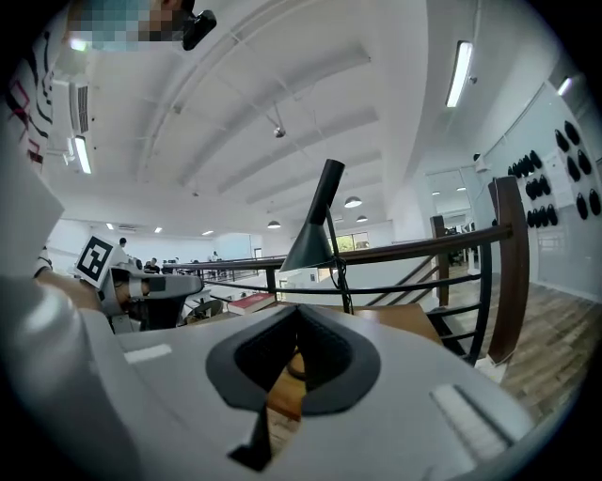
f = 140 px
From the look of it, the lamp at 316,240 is 0.4 metres from the camera.
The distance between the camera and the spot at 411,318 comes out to 0.5 metres.
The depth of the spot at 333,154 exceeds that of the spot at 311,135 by 0.8 metres.
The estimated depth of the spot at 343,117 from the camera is 2.8 metres.
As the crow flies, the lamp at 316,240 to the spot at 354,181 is 6.1 metres.
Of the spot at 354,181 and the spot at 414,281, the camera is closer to the spot at 414,281.
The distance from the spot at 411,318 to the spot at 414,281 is 1.8 metres.
